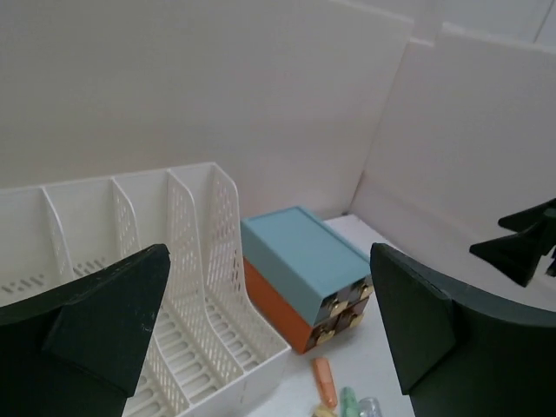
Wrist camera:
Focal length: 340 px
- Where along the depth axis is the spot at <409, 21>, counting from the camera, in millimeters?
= 809
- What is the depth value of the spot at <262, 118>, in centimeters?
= 71.9
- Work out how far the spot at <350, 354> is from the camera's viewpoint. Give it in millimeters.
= 621
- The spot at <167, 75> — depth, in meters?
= 0.561
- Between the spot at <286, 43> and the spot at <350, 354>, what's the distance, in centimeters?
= 59.9
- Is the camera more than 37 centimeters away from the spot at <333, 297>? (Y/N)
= Y
